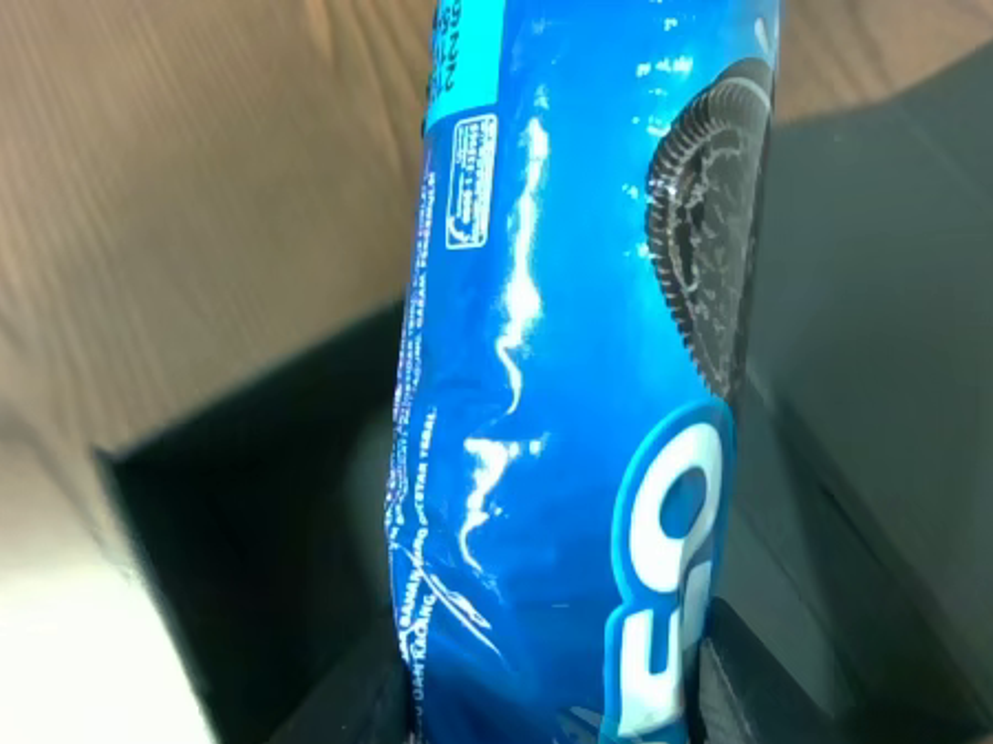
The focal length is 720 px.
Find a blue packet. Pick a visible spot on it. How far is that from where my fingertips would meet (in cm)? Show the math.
Where the fingertips would meet: pixel (543, 657), depth ≈ 9.5 cm
Blue packet: pixel (599, 120), depth ≈ 7.3 cm
Forward = object depth − fingertip depth = 7.3 − 9.5 = -2.2 cm
Right of the fingertips ≈ 0.6 cm
Down from the fingertips ≈ -6.3 cm
Straight-line distance = √(forward² + right² + down²) = √((-2.2)² + 0.6² + (-6.3)²) = 6.7 cm
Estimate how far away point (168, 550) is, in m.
0.222
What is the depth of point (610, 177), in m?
0.073
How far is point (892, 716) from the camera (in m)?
0.233
